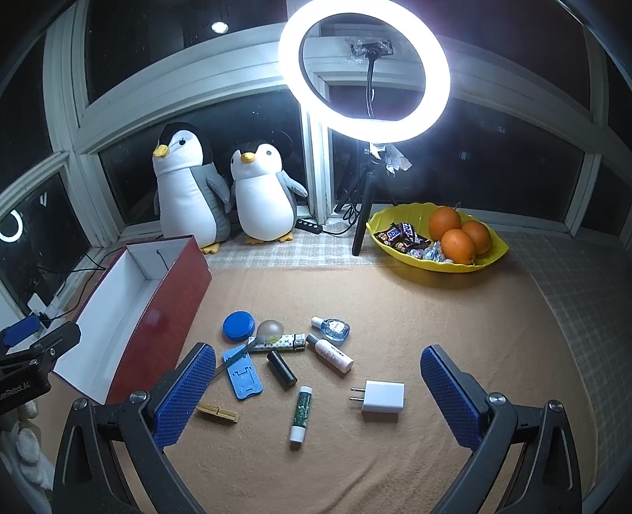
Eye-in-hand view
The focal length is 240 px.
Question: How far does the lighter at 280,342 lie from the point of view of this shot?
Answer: 32.2 cm

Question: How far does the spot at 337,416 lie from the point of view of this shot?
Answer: 25.2 cm

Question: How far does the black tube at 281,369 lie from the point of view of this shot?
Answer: 28.9 cm

